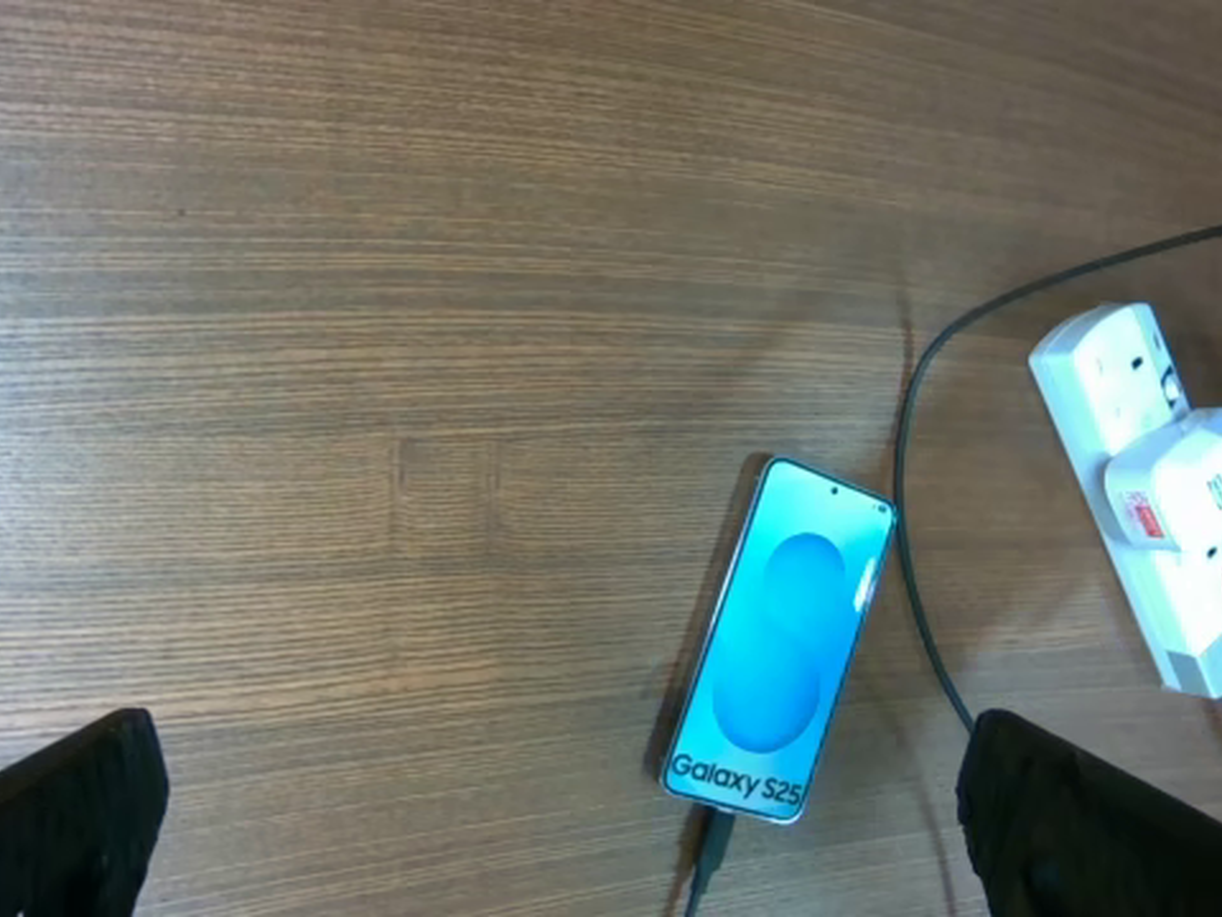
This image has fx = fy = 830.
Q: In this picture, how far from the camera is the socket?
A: 37.5 centimetres
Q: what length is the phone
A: 14.6 centimetres
